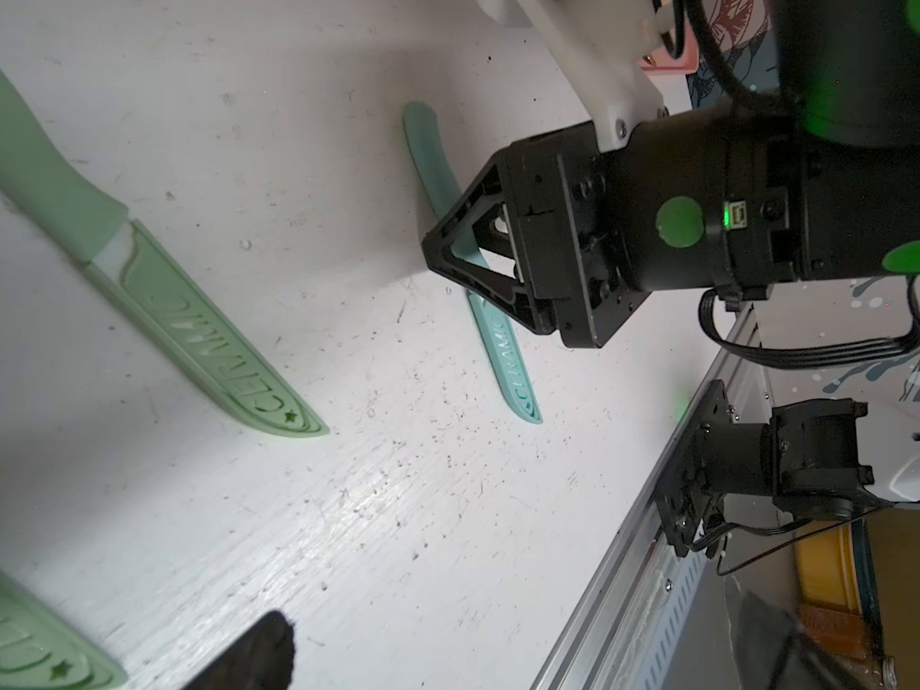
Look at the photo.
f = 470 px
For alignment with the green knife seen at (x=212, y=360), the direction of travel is left.
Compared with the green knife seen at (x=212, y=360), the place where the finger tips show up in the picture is lower.
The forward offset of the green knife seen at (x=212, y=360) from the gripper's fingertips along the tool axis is 74 mm.
